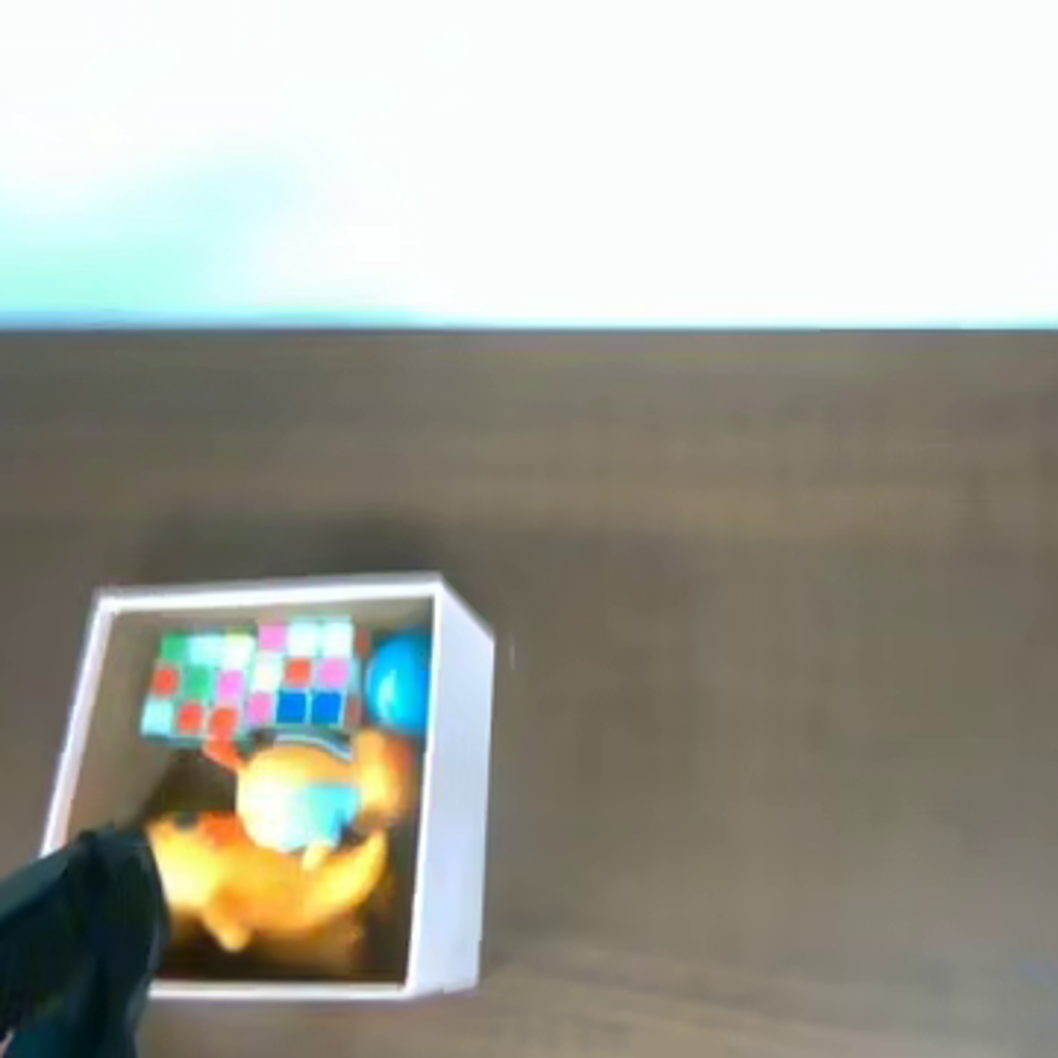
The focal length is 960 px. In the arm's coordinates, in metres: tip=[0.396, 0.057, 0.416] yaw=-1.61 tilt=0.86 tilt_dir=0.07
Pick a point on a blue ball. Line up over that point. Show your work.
Blue ball: at (401, 659)
Spot straight below the gripper: (727, 940)
Gap right in the image ~ -0.166 m
Gap up in the image ~ 0.136 m
Image right, in the arm's axes = (cos(yaw), sin(yaw)) = (cos(-1.61), sin(-1.61)) = (-0.039, -0.999)
Image up, in the arm's axes = (-sin(yaw), cos(yaw)) = (0.999, -0.039)
Move = gap right * image right + gap up * image up = -0.166 * (-0.039, -0.999) + 0.136 * (0.999, -0.039) = (0.142, 0.161) m
Goal = tip + move = (0.396, 0.057) + (0.142, 0.161) = (0.538, 0.218) m
Length of the move = sqrt(0.142**2 + 0.161**2) = 0.215 m
Lined up to begin with (within 0.02 m)? 0.215 >= 0.02, so no
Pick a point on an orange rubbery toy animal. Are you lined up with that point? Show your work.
Orange rubbery toy animal: at (242, 886)
Spot straight below the gripper: (727, 940)
Gap right in the image ~ -0.232 m
Gap up in the image ~ 0.021 m
Image right, in the arm's axes = (cos(yaw), sin(yaw)) = (cos(-1.61), sin(-1.61)) = (-0.039, -0.999)
Image up, in the arm's axes = (-sin(yaw), cos(yaw)) = (0.999, -0.039)
Move = gap right * image right + gap up * image up = -0.232 * (-0.039, -0.999) + 0.021 * (0.999, -0.039) = (0.030, 0.231) m
Goal = tip + move = (0.396, 0.057) + (0.030, 0.231) = (0.426, 0.288) m
Length of the move = sqrt(0.030**2 + 0.231**2) = 0.233 m
Lined up (within 0.02 m)? 0.233 >= 0.02, so no
